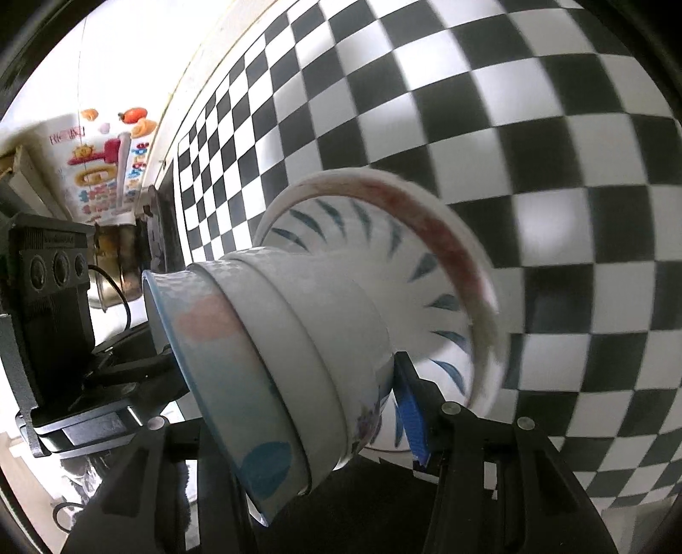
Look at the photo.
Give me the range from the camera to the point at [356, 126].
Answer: 0.16 meters, roughly.
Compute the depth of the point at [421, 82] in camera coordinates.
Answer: 0.12 meters from the camera.
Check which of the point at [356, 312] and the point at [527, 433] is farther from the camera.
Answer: Looks like the point at [356, 312].
